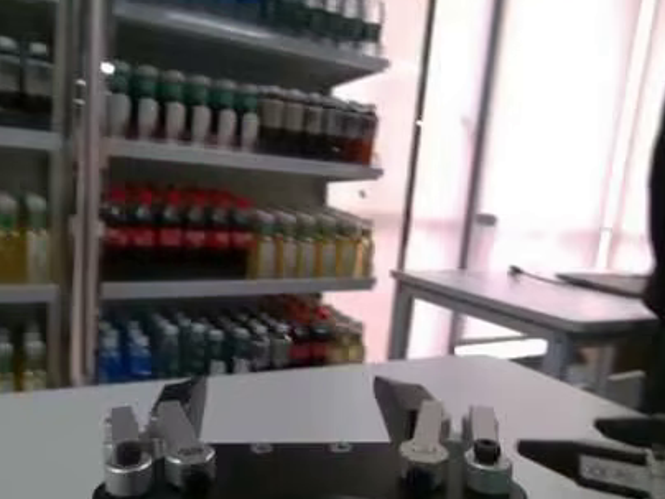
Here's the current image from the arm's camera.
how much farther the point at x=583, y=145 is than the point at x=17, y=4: 1.93 metres
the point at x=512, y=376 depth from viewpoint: 0.81 metres
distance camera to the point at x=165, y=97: 1.35 metres
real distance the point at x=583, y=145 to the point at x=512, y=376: 2.62 metres
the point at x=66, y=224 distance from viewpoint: 1.17 metres
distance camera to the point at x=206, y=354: 1.46 metres
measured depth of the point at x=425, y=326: 2.78 metres
